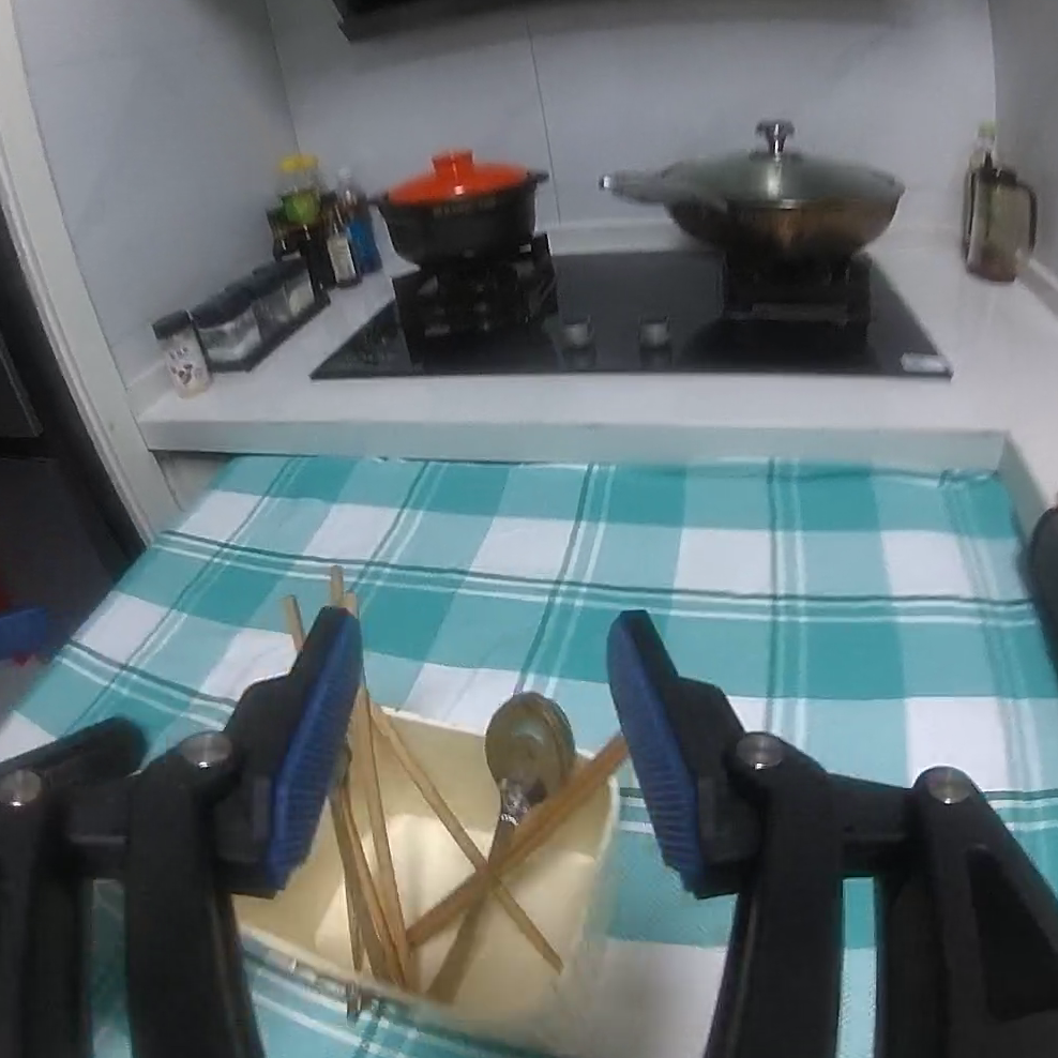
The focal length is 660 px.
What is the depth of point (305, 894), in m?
0.29
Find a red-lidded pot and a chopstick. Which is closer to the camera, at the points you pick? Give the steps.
Red-lidded pot: pixel (465, 208), depth ≈ 78.3 cm
Chopstick: pixel (547, 816), depth ≈ 25.0 cm
Compare the depths: 25.0 < 78.3
Closer to the camera: chopstick
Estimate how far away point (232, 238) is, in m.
0.99
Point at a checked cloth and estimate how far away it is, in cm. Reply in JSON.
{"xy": [857, 608], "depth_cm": 42.4}
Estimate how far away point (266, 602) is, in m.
0.55
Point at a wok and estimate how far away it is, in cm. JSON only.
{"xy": [773, 202], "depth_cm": 60.2}
